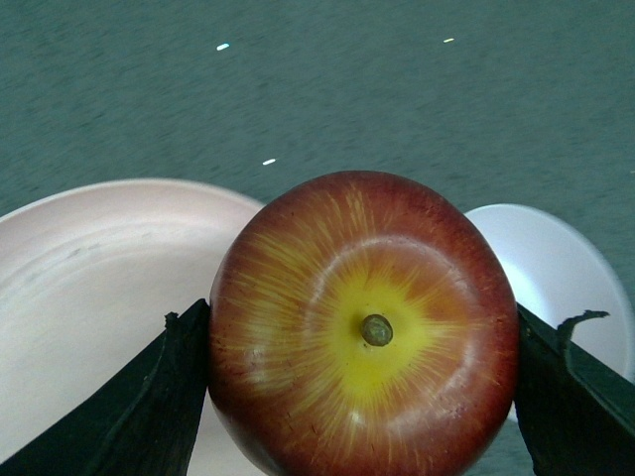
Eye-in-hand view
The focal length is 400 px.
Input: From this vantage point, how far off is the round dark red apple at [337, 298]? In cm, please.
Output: 8 centimeters
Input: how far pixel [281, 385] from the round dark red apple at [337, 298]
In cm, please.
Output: 2 centimeters
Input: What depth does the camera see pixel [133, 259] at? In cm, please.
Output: 21 centimeters
